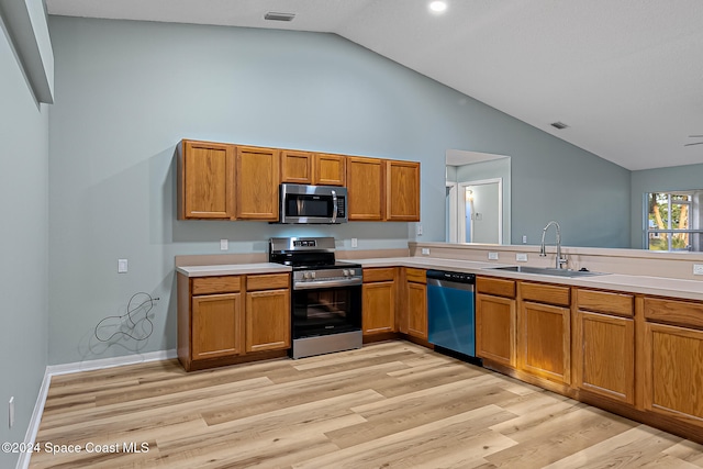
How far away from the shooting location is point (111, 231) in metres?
4.04

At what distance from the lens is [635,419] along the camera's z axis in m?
2.89

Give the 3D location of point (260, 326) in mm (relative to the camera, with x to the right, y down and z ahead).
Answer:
(-805, 819, 4066)

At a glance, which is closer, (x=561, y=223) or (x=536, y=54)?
(x=536, y=54)

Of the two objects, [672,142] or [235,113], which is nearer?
[235,113]

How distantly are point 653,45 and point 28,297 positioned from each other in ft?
18.2

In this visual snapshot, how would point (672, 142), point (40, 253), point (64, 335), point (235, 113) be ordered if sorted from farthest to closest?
point (672, 142) > point (235, 113) > point (64, 335) > point (40, 253)

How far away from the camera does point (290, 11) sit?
4.39 meters

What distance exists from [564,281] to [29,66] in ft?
11.5

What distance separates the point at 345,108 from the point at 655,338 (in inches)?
148

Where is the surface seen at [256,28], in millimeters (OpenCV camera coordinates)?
(-972, -2112, 4684)

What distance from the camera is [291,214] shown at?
4477 mm

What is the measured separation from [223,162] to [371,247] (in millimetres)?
2063

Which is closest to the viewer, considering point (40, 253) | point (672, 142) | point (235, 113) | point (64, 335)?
point (40, 253)

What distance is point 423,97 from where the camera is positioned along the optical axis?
5.77m

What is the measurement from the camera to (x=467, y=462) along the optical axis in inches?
93.6

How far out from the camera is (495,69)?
17.7 ft

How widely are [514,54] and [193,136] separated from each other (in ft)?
11.5

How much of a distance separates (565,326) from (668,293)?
72 cm

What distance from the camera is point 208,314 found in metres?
3.85

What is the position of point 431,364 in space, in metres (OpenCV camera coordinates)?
(0.71, 1.15, 4.07)

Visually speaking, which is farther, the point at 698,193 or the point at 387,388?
the point at 698,193

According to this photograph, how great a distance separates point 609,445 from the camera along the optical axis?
2.57 m
